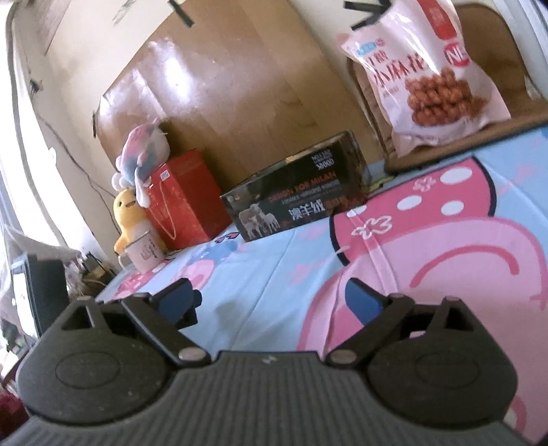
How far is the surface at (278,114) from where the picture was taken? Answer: Approx. 47.3 centimetres.
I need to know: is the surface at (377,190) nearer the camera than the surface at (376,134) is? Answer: Yes.
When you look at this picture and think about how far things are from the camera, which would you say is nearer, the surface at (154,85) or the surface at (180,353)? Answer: The surface at (180,353).
